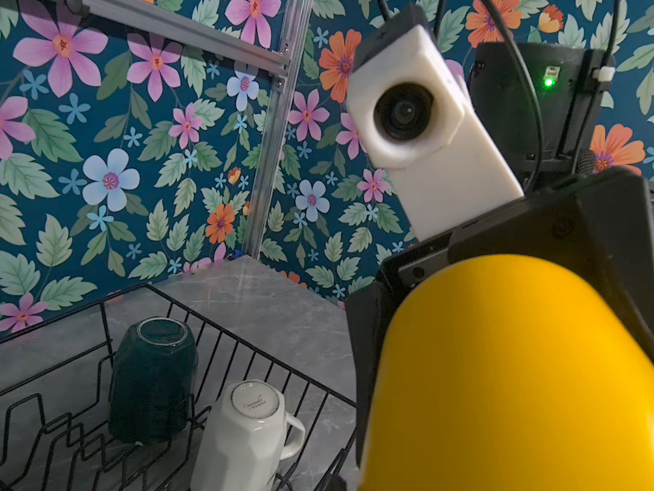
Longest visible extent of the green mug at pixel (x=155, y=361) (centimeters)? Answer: 13.2
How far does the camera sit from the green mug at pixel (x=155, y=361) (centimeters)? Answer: 36.3
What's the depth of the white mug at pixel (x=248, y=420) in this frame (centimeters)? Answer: 33.1
